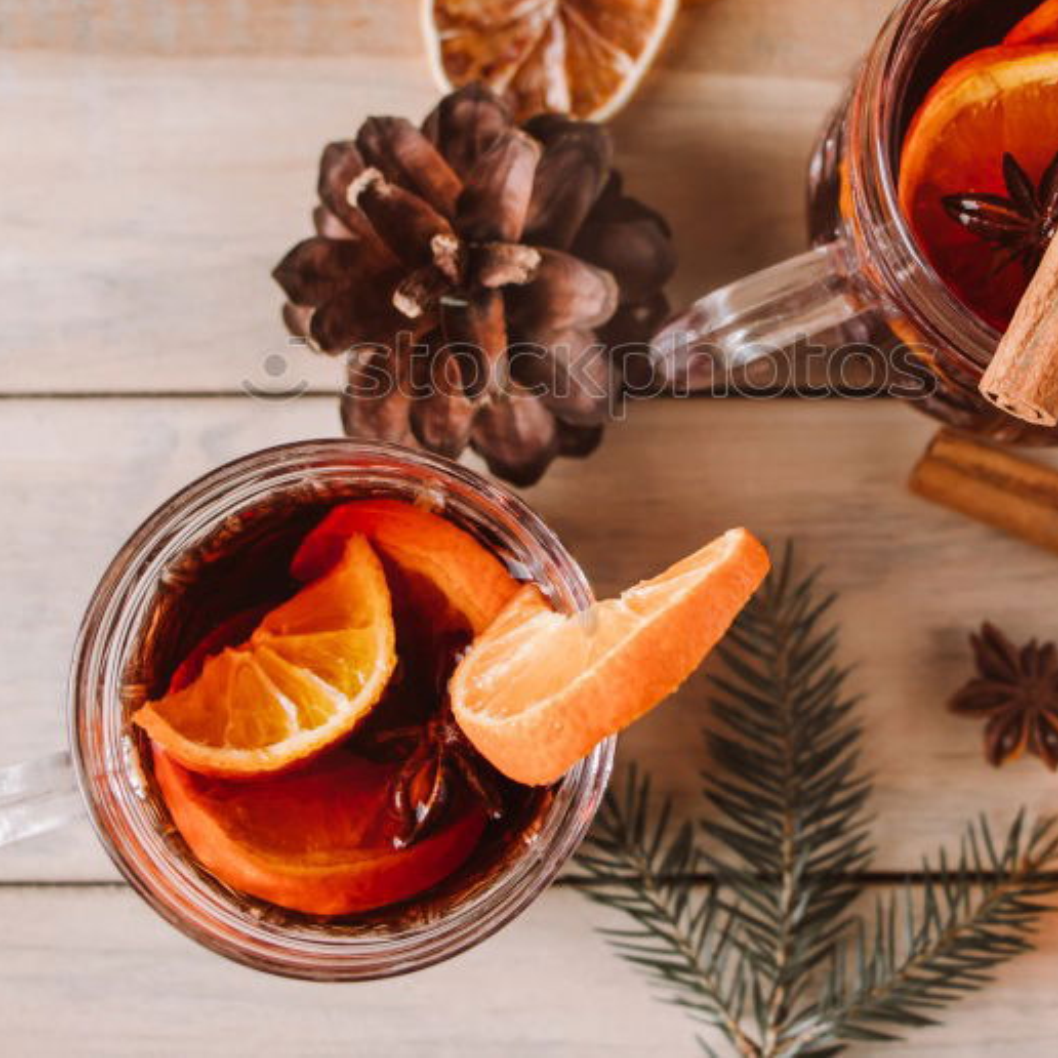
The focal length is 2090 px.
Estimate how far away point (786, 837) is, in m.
0.37
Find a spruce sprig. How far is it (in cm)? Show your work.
Pixel: (800, 864)
Edges: (718, 650), (915, 1024)
Apparent span = √((915 - 718)² + (1024 - 650)²) = 423 px
Actual span ≈ 7.6 cm
Depth = focal length × actual span / apparent span = 2090 × 7.6 / 423 = 37.6 cm
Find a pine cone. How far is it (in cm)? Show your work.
Pixel: (480, 281)
Edges: (329, 146), (616, 404)
Apparent span = √((616 - 329)² + (404 - 146)²) = 386 px
Actual span ≈ 6.5 cm
Depth = focal length × actual span / apparent span = 2090 × 6.5 / 386 = 35.2 cm
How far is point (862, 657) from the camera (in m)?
0.38
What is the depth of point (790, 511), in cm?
38.4
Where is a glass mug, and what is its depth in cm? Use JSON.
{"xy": [874, 220], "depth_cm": 30.8}
